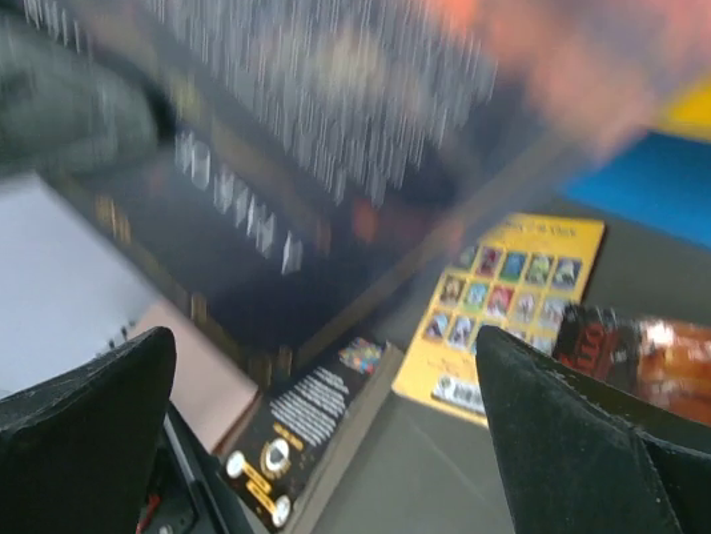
Work out how far the spot at pixel [565, 274] is from the camera's viewpoint. Give it in millimetres. A rough figure will do. Answer in JSON.
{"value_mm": 448}

Which is farther out, the spot at pixel [185, 385] or the spot at pixel [63, 167]? Answer in JSON.
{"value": "spot at pixel [185, 385]"}

Would you say the spot at pixel [103, 465] sits under 48 mm away from the camera? Answer in JSON.
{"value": false}

Camera distance of the spot at pixel [292, 208], in millimetres? A rough figure will do. Answer in JSON.
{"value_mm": 135}

The spot at pixel [683, 356] — depth, in millimetres? A rough figure will do. Answer in JSON.
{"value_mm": 346}

